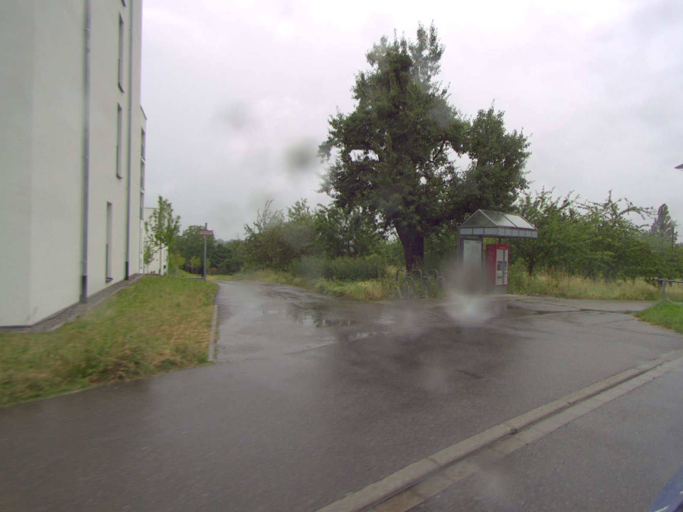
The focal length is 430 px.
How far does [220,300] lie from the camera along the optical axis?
10852mm

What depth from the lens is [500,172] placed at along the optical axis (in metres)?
15.1

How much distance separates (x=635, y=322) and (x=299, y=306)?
772 cm

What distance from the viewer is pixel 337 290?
14051mm

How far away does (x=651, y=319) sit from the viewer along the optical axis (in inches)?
396

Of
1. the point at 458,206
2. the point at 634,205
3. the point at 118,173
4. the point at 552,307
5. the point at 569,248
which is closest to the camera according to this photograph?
the point at 552,307

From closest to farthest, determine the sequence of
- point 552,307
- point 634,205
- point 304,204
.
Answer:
point 552,307 → point 634,205 → point 304,204

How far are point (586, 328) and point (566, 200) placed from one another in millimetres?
19981

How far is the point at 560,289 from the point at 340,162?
436 inches

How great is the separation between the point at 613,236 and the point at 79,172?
29.2 meters

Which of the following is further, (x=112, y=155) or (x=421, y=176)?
(x=421, y=176)

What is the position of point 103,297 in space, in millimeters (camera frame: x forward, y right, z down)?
(11951, -6515, 1095)

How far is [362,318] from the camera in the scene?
29.1 feet

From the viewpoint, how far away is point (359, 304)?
11426 millimetres

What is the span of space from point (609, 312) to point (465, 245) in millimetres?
5356

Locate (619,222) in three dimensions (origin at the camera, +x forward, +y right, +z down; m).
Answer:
(28.51, 18.95, -2.21)

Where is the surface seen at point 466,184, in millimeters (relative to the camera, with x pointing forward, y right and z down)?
(16319, 4847, -2679)

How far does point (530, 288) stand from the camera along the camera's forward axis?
692 inches

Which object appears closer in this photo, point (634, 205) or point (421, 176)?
point (421, 176)

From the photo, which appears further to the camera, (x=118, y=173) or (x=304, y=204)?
(x=304, y=204)

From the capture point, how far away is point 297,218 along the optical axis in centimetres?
3661

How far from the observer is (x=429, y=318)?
8985 millimetres

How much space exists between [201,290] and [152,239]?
10.9m
